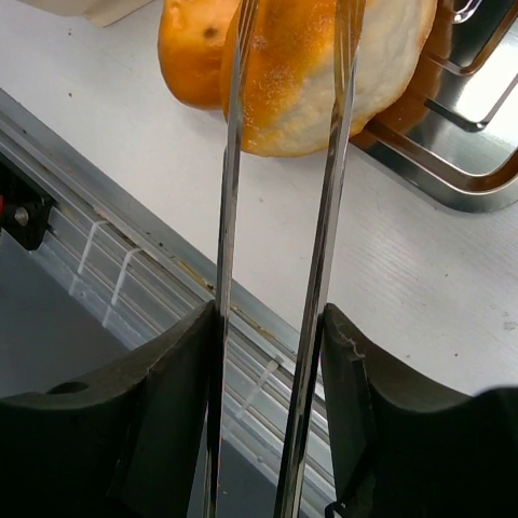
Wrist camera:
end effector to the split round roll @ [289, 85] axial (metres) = 0.101
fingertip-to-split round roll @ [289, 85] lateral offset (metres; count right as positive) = 0.007
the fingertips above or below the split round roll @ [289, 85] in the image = below
